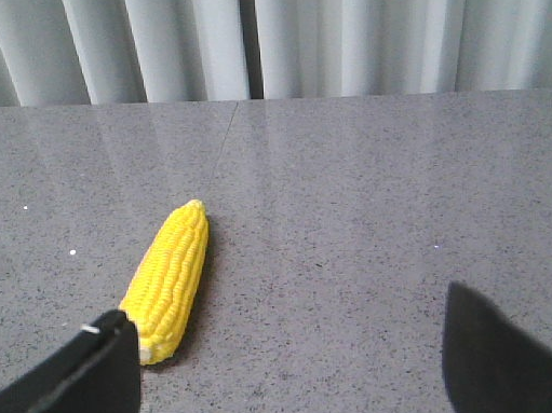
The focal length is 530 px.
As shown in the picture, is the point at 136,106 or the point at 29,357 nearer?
the point at 29,357

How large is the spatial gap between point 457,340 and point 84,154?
2.033ft

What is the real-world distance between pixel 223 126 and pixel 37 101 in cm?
30.7

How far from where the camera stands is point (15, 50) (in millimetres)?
751

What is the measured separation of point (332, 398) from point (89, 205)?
0.34m

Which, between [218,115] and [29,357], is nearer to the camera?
[29,357]

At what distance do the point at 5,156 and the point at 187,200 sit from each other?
26.9cm

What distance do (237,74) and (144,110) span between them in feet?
0.46

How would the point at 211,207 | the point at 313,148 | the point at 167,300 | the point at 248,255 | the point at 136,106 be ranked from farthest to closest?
1. the point at 136,106
2. the point at 313,148
3. the point at 211,207
4. the point at 248,255
5. the point at 167,300

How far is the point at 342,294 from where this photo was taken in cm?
43.1

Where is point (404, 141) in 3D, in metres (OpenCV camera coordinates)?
(0.153, -0.077, 0.631)

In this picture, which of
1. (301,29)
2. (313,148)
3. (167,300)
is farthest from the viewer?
(301,29)

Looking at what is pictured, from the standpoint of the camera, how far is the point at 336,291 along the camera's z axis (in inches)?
17.08

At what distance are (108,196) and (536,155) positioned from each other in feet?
1.53

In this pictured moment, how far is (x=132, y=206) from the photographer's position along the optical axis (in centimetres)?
55.6

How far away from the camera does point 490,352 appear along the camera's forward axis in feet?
0.31

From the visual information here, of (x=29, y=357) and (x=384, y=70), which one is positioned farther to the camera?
(x=384, y=70)

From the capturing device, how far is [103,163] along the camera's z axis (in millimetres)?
637

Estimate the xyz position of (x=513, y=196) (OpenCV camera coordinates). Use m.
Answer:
(0.234, -0.010, 0.523)

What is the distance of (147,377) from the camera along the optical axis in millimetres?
378

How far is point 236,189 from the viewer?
0.57m

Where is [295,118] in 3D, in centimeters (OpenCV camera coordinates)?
(2.6, -11.8, 70.4)

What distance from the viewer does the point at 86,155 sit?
2.151ft
